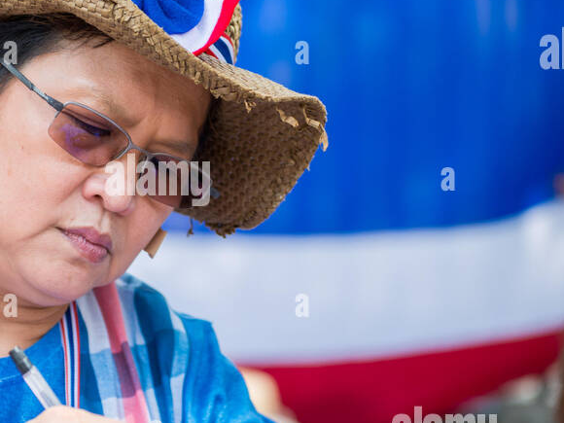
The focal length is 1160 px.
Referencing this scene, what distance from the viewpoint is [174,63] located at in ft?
4.94

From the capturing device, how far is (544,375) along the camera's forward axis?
4832 mm

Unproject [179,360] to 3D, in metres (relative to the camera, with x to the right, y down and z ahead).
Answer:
(-0.16, 0.23, 1.76)

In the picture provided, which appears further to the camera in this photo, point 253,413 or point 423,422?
point 423,422

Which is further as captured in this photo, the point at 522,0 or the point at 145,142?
the point at 522,0

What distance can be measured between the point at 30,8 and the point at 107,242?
33cm

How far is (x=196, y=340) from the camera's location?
1.82m

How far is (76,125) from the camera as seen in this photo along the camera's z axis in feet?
4.95

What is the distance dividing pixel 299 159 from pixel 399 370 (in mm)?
2921

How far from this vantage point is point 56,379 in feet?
5.46

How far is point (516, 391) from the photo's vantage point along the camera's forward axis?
232 inches

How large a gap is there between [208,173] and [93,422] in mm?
737

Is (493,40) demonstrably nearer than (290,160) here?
No

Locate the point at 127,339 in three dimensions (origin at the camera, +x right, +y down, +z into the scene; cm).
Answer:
(-23, 19, 173)

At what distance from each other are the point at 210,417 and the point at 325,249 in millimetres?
2882

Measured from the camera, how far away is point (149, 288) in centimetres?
186

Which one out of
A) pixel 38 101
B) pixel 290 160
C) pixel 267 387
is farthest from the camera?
pixel 267 387

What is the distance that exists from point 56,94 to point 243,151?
417 millimetres

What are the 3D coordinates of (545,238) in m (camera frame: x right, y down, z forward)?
(1.03, 0.11, 4.70)

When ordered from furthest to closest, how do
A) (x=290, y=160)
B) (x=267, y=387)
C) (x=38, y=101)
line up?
(x=267, y=387), (x=290, y=160), (x=38, y=101)

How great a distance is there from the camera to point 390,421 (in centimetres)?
466

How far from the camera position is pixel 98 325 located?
174 centimetres

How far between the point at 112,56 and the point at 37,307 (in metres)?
0.38
